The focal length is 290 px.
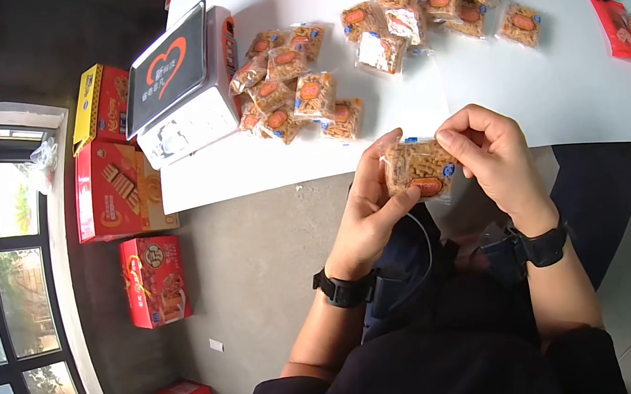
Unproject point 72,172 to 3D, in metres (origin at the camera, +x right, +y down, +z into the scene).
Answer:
(-1.186, -0.152, 1.061)

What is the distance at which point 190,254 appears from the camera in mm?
1344

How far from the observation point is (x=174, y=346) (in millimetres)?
1288

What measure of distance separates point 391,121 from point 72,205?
142.7 centimetres

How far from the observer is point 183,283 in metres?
1.349

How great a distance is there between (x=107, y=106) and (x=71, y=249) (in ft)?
2.314

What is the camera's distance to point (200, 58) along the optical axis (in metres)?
0.532

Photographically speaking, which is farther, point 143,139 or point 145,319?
point 145,319

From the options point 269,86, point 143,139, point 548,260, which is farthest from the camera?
point 143,139

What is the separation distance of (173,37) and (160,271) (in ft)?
3.469

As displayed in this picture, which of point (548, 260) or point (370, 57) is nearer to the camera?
point (548, 260)

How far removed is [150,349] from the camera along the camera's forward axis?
1.224 meters

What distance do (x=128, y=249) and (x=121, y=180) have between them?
1.073ft

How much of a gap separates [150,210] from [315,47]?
1.116m

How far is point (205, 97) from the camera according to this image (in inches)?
21.84

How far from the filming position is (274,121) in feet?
1.671

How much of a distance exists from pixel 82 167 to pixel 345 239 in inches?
51.01

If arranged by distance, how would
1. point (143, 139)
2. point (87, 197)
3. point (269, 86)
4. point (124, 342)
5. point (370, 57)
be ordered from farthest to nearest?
1. point (124, 342)
2. point (87, 197)
3. point (143, 139)
4. point (269, 86)
5. point (370, 57)

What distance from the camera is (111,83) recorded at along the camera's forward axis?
1.121m

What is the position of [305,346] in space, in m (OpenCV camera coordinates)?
(-0.012, 0.191, 0.341)

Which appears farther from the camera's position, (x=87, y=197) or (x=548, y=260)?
(x=87, y=197)

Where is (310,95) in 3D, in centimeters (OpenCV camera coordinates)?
(-0.7, -16.6, 45.6)

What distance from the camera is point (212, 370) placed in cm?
126.1
